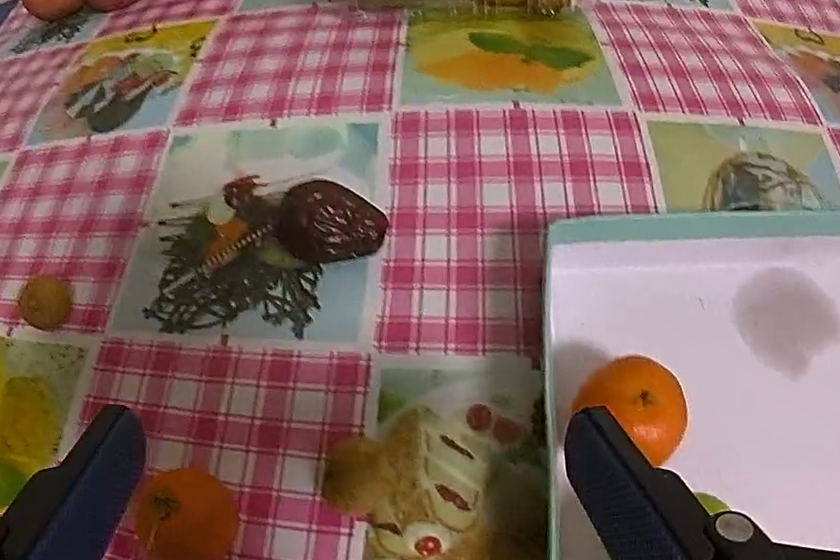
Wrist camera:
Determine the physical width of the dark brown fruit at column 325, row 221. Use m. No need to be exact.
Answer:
0.04 m
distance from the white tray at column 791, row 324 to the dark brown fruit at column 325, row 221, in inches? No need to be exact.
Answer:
8 in
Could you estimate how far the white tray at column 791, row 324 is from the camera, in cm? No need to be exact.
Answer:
17 cm
